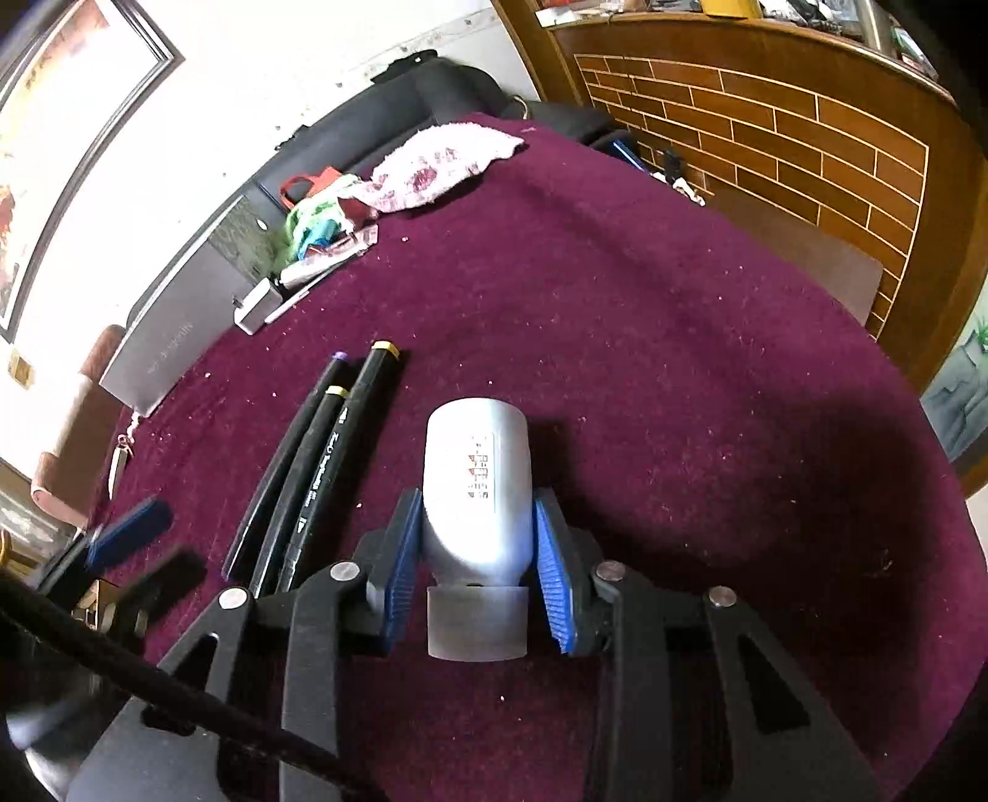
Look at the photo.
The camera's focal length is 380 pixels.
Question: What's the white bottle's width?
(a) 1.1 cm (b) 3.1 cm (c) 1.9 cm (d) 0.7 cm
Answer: b

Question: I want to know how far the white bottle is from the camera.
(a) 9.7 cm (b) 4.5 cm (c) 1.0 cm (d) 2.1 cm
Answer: a

